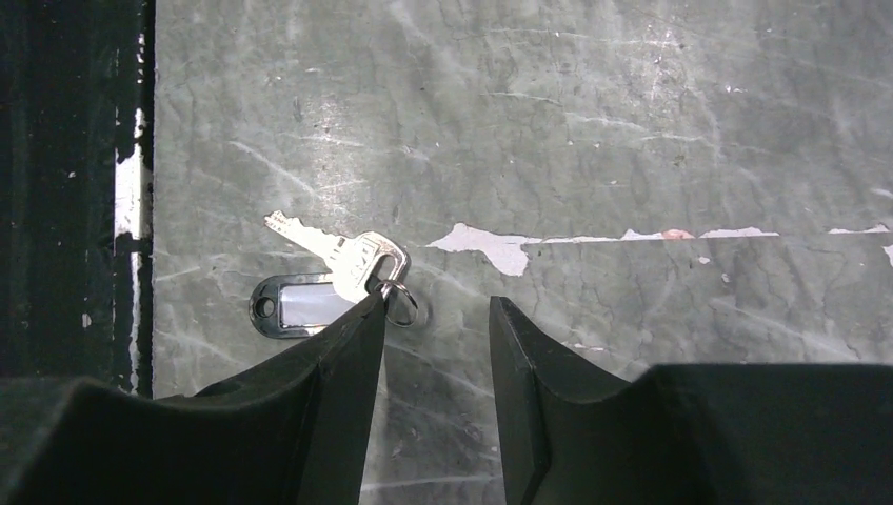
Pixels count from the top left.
the silver key seen at (x=352, y=257) depth along approach from the fingertips ... 1.9 cm
hand lateral shift for the silver key seen at (x=352, y=257) ... 3.0 cm to the left
